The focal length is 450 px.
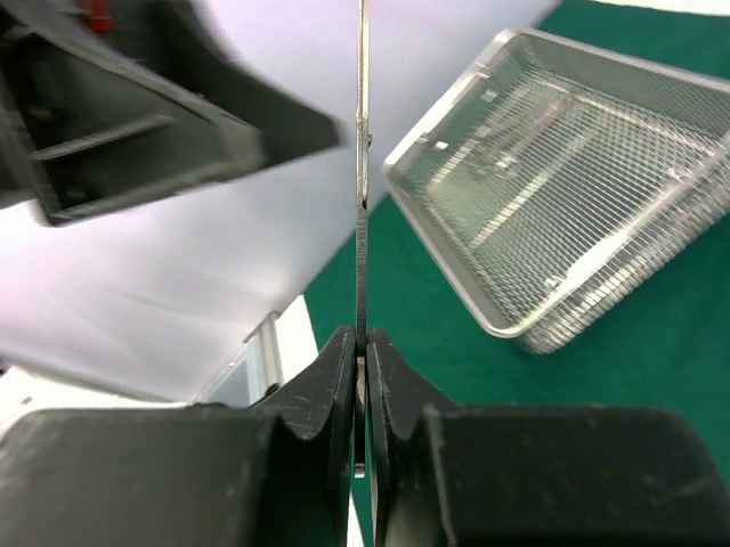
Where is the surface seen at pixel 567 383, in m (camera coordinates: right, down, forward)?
(0.169, 0.092, 0.369)

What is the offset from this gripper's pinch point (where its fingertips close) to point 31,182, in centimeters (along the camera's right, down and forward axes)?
(-11.3, -5.0, 0.6)

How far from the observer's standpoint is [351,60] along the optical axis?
0.612 metres

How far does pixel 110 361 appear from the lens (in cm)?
78.9

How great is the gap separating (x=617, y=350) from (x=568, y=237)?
0.404 feet

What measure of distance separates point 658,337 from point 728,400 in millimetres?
59

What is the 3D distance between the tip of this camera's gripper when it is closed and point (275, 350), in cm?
62.0

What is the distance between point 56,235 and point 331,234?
0.407 meters

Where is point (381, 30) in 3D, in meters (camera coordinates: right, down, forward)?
(0.025, -0.326, 0.600)

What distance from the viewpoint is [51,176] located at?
0.158 m

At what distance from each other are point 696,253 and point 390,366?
34.9 centimetres

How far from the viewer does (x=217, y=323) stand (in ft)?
2.635

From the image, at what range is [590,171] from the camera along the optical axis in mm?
447

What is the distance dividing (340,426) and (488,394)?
0.364 m

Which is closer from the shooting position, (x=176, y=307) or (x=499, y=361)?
(x=499, y=361)

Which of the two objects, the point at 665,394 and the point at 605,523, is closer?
the point at 605,523

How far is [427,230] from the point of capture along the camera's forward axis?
51.6 centimetres

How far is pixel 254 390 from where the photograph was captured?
73.2 cm

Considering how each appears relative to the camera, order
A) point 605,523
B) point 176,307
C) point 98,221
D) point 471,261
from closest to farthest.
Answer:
1. point 605,523
2. point 471,261
3. point 98,221
4. point 176,307

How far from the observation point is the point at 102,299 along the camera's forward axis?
2.348 ft

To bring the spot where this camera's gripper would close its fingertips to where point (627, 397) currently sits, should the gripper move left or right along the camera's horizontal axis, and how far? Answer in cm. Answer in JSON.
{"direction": "right", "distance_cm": 20.0}

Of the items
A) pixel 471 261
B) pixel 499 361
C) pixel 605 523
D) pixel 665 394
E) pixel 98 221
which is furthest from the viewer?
pixel 98 221

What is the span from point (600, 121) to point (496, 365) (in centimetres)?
27.7

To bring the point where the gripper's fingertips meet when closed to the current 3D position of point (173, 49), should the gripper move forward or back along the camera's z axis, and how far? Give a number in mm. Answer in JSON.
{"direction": "forward", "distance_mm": 80}

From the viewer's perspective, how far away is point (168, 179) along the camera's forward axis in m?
0.159

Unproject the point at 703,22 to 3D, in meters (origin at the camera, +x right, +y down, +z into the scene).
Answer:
(0.330, -0.242, 0.431)

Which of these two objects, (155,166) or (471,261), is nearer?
(155,166)
